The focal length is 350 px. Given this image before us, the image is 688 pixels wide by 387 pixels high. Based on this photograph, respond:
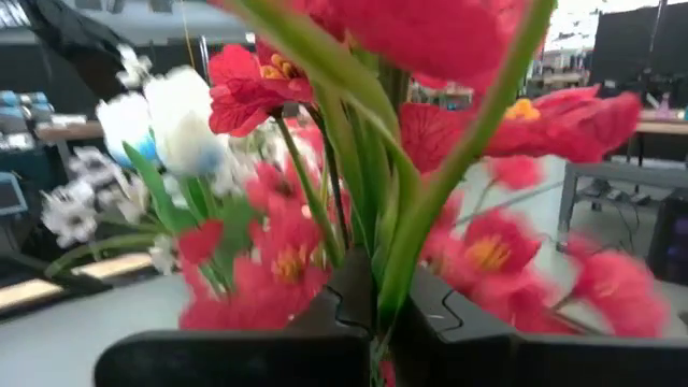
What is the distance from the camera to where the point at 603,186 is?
2727 mm

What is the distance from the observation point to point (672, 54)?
2.300m

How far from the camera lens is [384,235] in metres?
0.089

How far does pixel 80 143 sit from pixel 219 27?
98.35 inches

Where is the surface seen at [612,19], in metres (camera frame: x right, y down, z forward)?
(1.979, -1.302, 2.555)

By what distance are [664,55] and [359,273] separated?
3255mm

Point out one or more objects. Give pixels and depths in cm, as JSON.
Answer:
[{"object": "red bloom", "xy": [430, 33], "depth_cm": 7.5}]

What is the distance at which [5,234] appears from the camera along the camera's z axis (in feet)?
6.749

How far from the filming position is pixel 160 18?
390.3cm

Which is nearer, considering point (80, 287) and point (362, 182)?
point (362, 182)

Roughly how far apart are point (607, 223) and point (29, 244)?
13.364ft

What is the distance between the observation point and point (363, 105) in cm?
7.9

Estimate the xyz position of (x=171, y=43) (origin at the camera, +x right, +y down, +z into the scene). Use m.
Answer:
(-1.993, -1.732, 3.936)

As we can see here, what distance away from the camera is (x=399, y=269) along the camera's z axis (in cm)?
8.0

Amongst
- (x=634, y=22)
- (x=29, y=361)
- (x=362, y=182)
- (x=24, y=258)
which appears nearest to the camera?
(x=362, y=182)

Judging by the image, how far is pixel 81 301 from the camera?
55.7cm

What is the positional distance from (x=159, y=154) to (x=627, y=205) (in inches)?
127.87

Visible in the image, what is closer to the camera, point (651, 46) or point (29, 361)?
point (29, 361)
